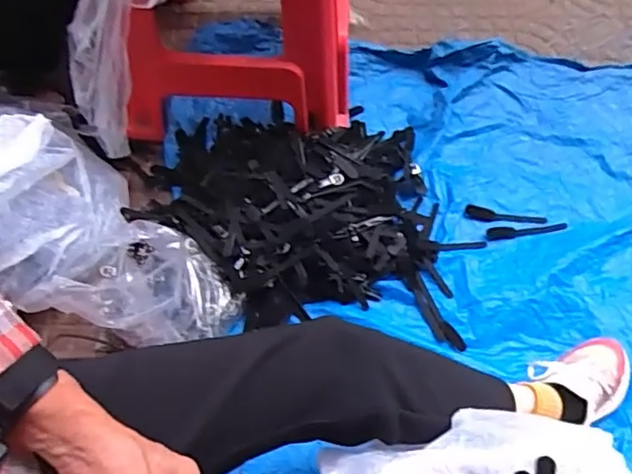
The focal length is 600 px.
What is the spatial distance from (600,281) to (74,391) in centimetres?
83.5

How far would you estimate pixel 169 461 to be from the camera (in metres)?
0.424

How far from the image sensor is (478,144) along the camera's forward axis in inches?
44.25

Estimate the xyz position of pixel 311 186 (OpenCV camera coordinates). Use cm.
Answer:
(-0.8, -7.9, 93.2)

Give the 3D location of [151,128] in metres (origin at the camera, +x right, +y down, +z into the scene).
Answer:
(-0.293, -0.195, 1.070)

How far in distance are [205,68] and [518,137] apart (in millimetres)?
600

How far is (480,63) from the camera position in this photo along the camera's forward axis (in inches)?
45.81

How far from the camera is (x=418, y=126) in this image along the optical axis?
1.124 meters

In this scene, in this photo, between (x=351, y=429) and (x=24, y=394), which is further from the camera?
(x=351, y=429)

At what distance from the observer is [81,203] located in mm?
912

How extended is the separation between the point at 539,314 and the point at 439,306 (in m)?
0.152

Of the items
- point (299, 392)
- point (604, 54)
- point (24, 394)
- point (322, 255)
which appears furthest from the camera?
point (604, 54)

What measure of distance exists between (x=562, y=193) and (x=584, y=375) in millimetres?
397

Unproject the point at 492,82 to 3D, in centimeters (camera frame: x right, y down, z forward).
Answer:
(34.5, -30.2, 117.1)

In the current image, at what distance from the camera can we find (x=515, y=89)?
1181mm

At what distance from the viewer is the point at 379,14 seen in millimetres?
1337

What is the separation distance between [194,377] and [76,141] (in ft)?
2.062

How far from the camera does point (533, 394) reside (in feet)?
2.454

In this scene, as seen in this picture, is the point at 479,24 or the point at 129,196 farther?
the point at 479,24

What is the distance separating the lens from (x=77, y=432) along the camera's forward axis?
0.398m

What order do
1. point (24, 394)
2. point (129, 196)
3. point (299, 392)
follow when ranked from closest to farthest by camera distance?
point (24, 394) → point (299, 392) → point (129, 196)

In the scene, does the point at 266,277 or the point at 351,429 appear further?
the point at 266,277

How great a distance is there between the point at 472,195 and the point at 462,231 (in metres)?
0.078
